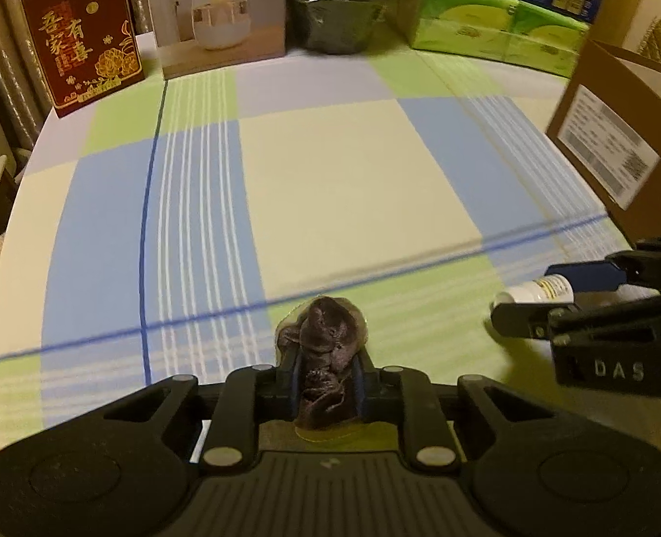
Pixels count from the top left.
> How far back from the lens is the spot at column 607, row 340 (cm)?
10.4 cm
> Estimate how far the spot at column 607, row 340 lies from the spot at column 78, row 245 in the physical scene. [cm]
29.5 cm
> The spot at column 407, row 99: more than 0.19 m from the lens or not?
Yes
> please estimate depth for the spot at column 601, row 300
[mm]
207 mm
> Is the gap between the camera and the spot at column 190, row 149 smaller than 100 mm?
No
